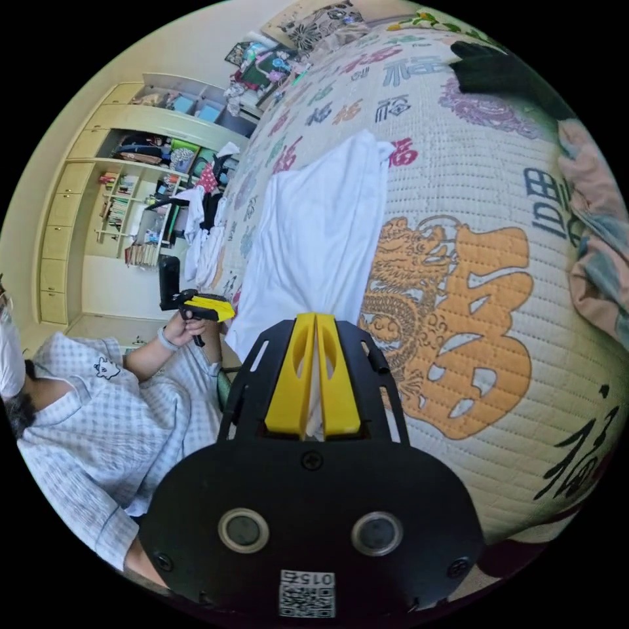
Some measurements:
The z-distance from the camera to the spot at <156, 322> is 94 inches.
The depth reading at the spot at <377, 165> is 7 inches.
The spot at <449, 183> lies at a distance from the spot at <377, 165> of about 4 inches.
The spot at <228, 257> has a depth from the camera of 20 inches.
